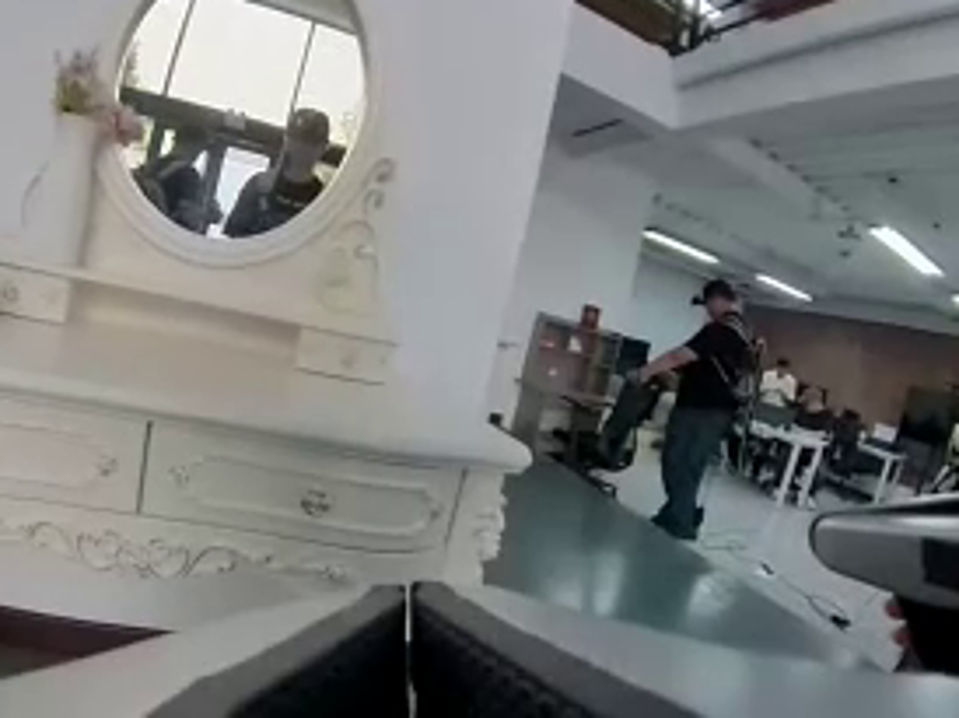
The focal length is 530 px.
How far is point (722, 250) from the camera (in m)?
4.924
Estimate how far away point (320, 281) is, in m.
0.973
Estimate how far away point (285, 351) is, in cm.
90.4
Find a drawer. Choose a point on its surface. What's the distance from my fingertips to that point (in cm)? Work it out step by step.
Where the fingertips would meet: pixel (444, 587), depth ≈ 11.0 cm
Drawer: pixel (229, 481), depth ≈ 58.7 cm
Ahead = object depth - fingertip depth = 58.7 - 11.0 = 47.7 cm
Right of the fingertips ≈ -21.6 cm
Down from the fingertips ≈ 10.6 cm
Total distance = √(ahead² + right² + down²) = √(47.7² + (-21.6)² + 10.6²) = 53.4 cm
